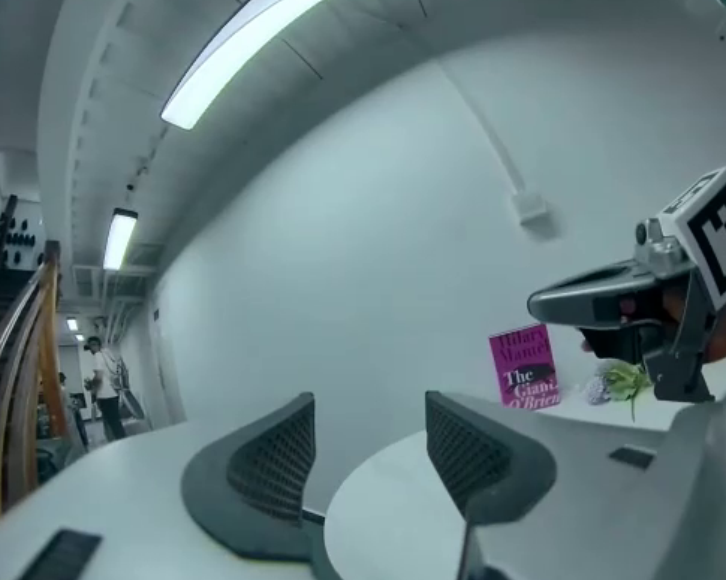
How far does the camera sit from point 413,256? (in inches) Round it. about 30 in
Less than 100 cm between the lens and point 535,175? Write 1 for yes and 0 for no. 1
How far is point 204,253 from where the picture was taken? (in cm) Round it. about 156 cm
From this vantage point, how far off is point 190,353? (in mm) about 1702 mm
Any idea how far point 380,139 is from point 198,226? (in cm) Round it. about 169 cm
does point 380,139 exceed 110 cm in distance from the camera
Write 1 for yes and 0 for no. 0
